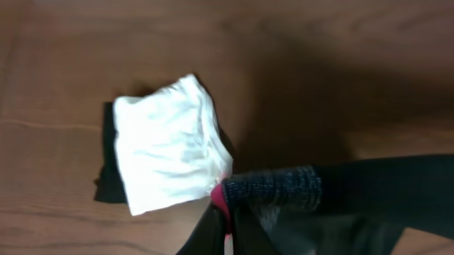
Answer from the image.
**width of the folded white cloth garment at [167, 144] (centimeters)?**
19.1

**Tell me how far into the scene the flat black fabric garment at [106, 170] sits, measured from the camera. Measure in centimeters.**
43.4

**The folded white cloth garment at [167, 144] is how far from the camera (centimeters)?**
41.8

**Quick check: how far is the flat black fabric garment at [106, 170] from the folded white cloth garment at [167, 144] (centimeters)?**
13.0

